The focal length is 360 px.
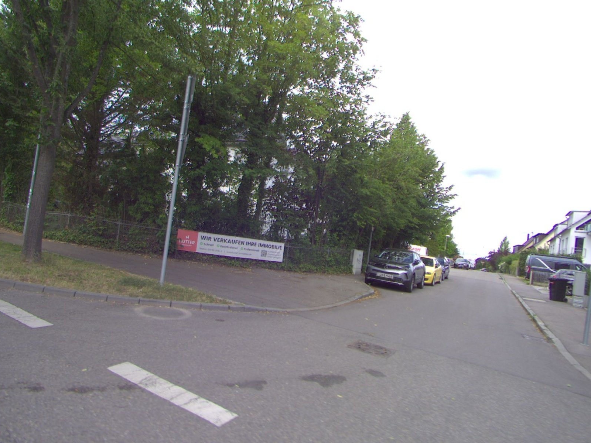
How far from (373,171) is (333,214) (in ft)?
8.74

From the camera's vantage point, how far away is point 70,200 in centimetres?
1466

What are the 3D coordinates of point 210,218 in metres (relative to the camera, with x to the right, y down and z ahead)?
(-3.45, -0.11, 14.62)

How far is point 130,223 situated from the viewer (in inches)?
514

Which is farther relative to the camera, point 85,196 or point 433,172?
point 433,172

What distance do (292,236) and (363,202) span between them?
11.8 ft

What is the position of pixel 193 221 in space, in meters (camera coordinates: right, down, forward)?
(-3.68, 0.01, 12.99)

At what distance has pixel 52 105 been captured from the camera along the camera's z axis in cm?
719

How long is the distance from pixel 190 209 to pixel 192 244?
1.17 m

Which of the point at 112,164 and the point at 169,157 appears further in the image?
the point at 112,164

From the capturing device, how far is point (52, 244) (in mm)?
12101

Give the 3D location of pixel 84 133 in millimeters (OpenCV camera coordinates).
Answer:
(-8968, -3619, 15249)

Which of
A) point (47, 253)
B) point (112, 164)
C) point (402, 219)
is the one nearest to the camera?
point (47, 253)

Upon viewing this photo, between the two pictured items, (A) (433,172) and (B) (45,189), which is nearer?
(B) (45,189)

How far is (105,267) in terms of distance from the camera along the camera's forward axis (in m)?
8.57

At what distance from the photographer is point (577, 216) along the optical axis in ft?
146

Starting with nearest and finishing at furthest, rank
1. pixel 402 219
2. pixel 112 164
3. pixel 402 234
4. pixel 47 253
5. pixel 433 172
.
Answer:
pixel 47 253 → pixel 112 164 → pixel 402 219 → pixel 433 172 → pixel 402 234

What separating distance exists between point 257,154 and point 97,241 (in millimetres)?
6353

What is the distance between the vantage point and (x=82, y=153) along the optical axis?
14947 millimetres

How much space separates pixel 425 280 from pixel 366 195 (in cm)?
521

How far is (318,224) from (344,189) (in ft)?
5.97

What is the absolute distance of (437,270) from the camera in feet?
62.2

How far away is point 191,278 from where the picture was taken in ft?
30.2
